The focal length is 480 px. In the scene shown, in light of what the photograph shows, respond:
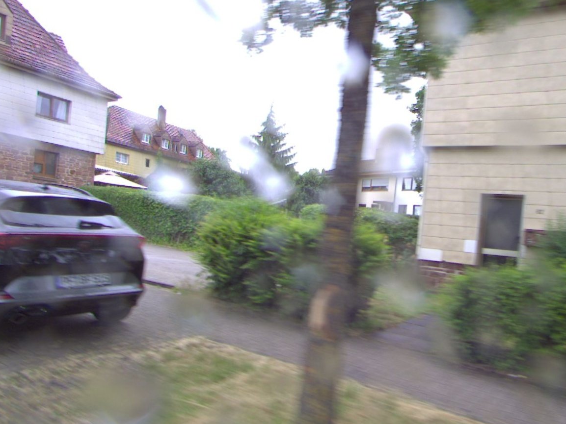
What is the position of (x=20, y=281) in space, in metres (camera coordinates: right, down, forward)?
(-2.27, 0.60, 4.65)

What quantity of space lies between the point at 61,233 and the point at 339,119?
3.14 m

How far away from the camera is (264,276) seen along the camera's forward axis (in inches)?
302

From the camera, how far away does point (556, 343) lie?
15.5ft

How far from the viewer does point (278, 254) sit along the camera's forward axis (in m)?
7.02

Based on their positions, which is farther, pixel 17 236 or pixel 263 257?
pixel 263 257

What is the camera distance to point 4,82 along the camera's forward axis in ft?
77.8

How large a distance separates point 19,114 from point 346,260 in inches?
979

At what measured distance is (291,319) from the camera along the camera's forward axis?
6.70 metres

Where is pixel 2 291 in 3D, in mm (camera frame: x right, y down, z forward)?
(-2371, 669, 4547)

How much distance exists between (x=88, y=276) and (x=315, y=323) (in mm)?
2954

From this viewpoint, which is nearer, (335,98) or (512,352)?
(335,98)

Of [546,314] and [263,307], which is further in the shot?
[263,307]

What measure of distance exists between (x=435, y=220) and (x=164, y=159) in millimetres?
53215

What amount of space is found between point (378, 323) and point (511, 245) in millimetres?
4925

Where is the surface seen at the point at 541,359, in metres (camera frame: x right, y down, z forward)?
(2.76, 1.51, 4.75)

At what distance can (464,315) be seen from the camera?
5423 millimetres

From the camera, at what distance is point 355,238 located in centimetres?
287

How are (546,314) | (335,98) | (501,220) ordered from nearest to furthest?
(335,98) < (546,314) < (501,220)

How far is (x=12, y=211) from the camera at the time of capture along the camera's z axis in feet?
15.6

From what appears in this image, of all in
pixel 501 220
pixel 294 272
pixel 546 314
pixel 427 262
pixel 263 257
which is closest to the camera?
pixel 546 314

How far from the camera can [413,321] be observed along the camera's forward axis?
23.8 ft

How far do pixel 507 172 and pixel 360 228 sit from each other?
8.31 m
